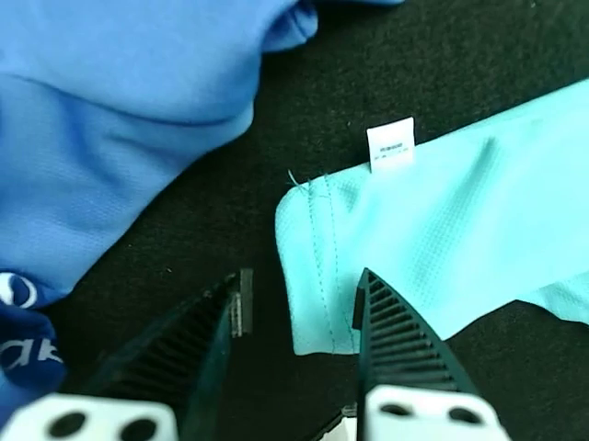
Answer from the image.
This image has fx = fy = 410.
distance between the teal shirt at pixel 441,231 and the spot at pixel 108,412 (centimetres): 12.9
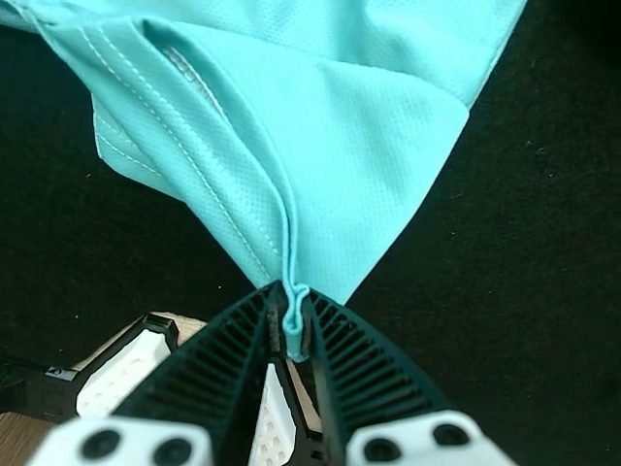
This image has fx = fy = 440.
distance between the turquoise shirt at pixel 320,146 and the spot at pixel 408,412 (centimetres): 9.8
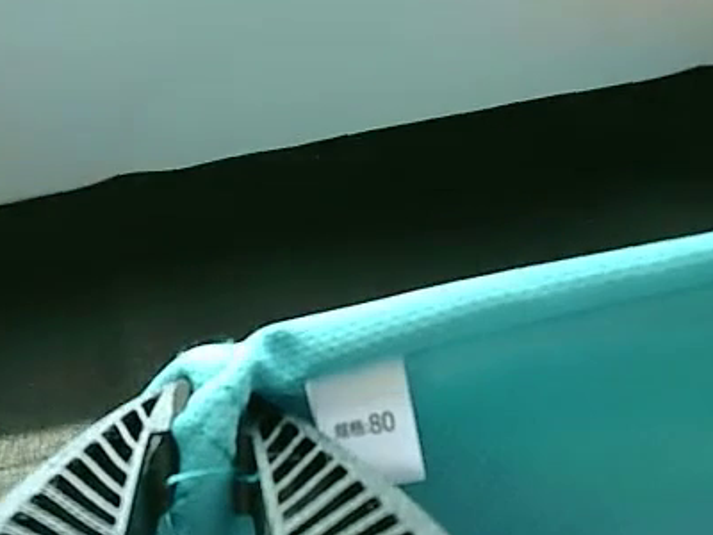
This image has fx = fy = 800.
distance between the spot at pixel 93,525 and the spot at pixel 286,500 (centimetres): 2.5
